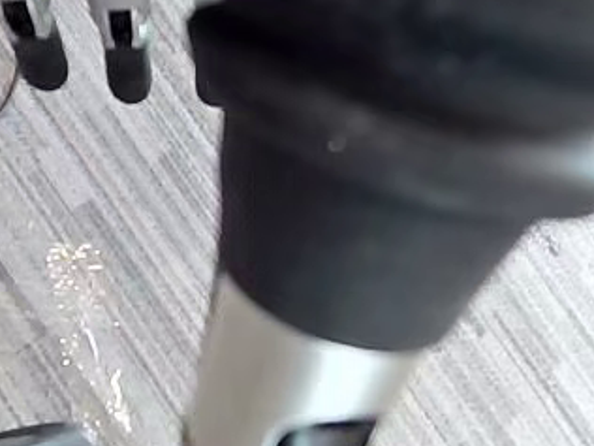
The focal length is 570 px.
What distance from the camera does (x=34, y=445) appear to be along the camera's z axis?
1.746ft

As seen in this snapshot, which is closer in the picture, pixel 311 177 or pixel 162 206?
pixel 311 177

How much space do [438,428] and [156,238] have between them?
41.1 centimetres

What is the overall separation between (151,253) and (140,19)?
0.51 meters

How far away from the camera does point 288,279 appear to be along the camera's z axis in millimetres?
68

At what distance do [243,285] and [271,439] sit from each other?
22mm

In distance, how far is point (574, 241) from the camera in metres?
0.88

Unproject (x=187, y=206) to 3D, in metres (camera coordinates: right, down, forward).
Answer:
(-0.130, -0.020, 0.660)

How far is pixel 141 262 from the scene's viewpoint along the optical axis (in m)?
0.63

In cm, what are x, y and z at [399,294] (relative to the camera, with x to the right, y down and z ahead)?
(1.1, 0.8, 6.7)

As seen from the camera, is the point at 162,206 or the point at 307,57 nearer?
the point at 307,57

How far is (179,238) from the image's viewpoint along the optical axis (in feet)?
2.14

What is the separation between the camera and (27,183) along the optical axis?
1.954 feet

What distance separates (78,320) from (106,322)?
0.03 meters

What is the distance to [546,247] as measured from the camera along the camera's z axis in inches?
33.82

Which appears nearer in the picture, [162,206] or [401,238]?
[401,238]

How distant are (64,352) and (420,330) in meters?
0.60

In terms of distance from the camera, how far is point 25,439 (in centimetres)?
53.8

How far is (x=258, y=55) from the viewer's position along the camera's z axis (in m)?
0.06

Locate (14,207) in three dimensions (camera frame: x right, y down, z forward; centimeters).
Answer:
(-31.0, -1.5, 58.8)
